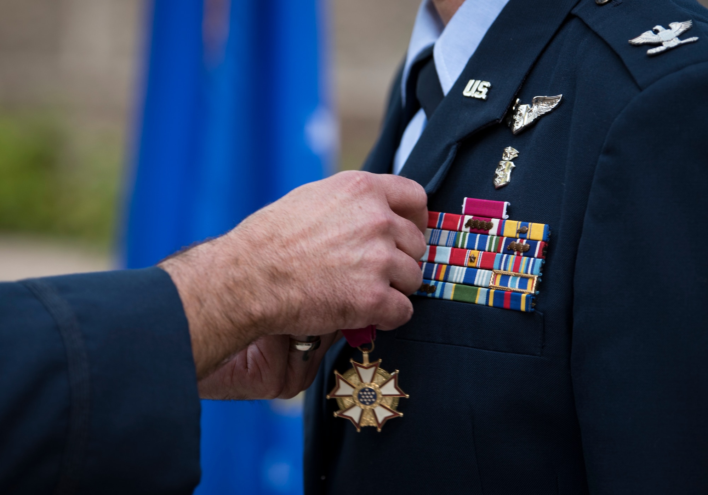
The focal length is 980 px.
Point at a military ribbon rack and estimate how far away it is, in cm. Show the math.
Location: (483, 256)
Edges: (425, 250), (543, 263)
Apparent size = √((543 − 425)² + (263 − 250)²) = 119 px
Real size ≈ 7.0 cm
Distance = focal length × real size / apparent size = 980 × 7.0 / 119 = 57.6 cm
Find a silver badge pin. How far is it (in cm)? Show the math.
Location: (664, 36)
Edges: (631, 44), (696, 36)
Apparent size = √((696 − 631)² + (44 − 36)²) = 65 px
Real size ≈ 3.7 cm
Distance = focal length × real size / apparent size = 980 × 3.7 / 65 = 55.8 cm
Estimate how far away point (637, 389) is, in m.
0.51
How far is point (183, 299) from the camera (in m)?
0.54
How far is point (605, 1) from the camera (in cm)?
58.6
